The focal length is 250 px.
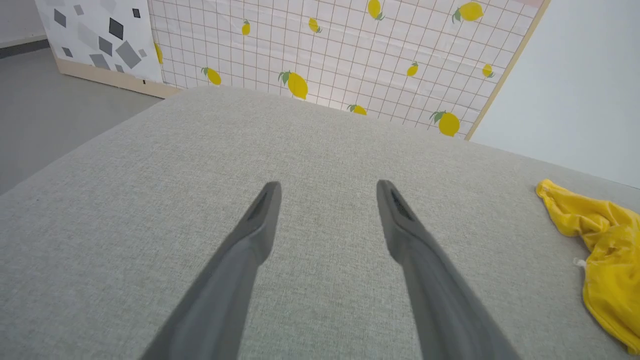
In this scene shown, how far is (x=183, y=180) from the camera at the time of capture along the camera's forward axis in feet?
0.755

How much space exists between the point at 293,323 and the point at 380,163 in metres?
0.203

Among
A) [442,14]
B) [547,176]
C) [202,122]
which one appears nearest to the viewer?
[202,122]

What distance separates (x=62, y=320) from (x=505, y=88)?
4.124 feet

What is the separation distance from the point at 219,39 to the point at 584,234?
1.036 metres

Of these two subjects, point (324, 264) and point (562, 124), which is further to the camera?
point (562, 124)

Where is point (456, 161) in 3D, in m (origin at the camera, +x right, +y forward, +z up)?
(0.192, 0.340, 0.013)

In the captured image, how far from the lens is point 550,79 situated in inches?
35.19

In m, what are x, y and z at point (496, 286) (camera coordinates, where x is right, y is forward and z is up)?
(0.143, 0.191, -0.094)

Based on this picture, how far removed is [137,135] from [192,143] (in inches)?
2.78

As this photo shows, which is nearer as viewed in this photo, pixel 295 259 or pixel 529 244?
pixel 295 259

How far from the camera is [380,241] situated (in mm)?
207

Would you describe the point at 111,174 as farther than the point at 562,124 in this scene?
No

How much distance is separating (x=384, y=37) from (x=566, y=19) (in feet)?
2.116

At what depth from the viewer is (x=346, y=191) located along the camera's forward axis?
24.7 centimetres

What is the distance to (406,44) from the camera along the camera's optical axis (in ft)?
2.533

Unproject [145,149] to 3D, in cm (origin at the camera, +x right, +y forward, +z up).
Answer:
(-18.9, 26.1, 2.3)

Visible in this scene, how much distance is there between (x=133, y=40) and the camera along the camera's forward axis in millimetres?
910

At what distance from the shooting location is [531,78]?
906mm

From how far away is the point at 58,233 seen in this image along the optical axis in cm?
17.2

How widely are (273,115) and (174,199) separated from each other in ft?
0.629

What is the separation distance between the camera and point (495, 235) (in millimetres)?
234

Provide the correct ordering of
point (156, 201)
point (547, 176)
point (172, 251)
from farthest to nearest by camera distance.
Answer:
point (547, 176)
point (156, 201)
point (172, 251)
